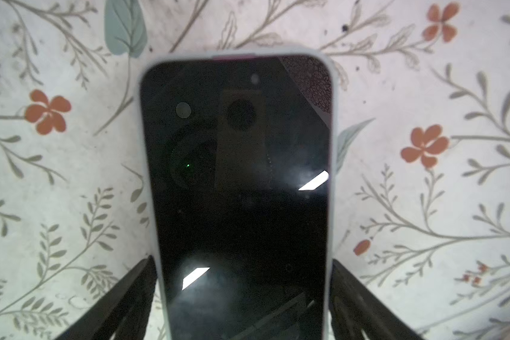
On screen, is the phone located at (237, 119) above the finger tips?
Yes.

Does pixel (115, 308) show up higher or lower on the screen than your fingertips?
Lower.

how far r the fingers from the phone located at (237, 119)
6.6 cm.

